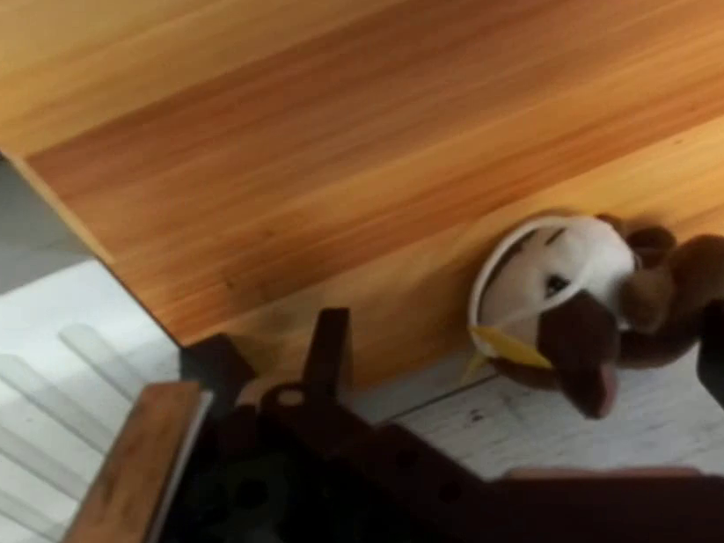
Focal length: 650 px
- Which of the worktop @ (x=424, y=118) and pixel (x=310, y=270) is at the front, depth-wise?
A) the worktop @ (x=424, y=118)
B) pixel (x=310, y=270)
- A
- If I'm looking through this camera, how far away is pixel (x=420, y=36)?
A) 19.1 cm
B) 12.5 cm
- B
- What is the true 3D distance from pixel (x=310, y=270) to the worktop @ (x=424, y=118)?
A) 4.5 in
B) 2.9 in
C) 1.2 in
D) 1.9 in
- D
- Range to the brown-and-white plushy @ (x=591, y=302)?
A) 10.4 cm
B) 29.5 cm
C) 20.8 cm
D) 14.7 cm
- D
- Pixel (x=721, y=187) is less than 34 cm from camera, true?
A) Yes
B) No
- A
